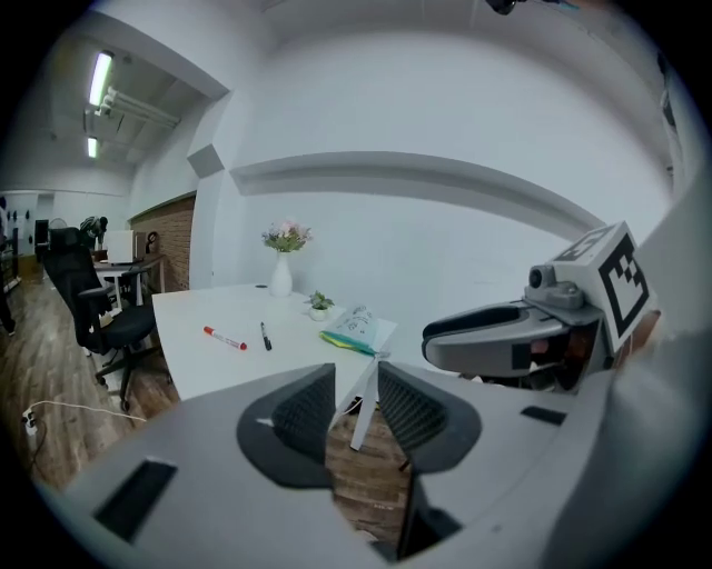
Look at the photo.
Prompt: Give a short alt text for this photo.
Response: Robot grippers near a white table with everyday items

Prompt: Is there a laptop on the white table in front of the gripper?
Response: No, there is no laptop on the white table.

Prompt: So which is further, the black pen at (264, 335) or the red pen at (224, 339)?
Response: the black pen

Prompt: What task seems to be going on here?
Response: A pair of grippers seems to be getting ready to handle the items on the white table.

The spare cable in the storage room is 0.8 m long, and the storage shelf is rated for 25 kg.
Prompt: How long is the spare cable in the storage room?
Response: The spare cable is 0.8 m long.

